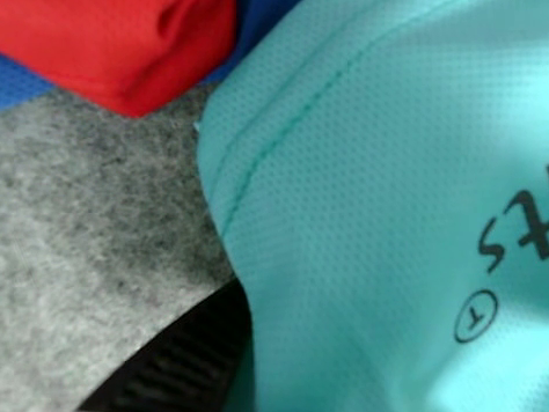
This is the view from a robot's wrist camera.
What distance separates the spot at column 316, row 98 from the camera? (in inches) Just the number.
3.6
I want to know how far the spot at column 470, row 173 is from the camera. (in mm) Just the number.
89
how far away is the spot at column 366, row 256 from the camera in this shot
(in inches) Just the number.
3.5
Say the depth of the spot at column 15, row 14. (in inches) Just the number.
3.2
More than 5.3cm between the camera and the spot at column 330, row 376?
yes
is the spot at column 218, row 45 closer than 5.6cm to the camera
no
